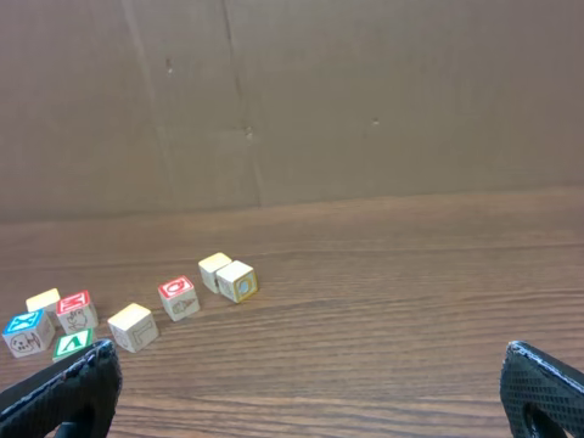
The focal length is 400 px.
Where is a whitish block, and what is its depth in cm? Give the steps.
Pixel: (28, 332)
Edges: (23, 315), (34, 353)
Span in pixels = √((34 - 23)² + (353 - 315)²) = 40 px
True span ≈ 4.0 cm
Distance = focal length × true span / span in pixels = 400 × 4.0 / 40 = 40.0 cm
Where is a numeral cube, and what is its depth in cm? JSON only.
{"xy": [77, 315], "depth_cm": 40.0}
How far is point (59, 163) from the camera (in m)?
0.674
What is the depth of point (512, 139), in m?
0.563
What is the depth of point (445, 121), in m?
0.563
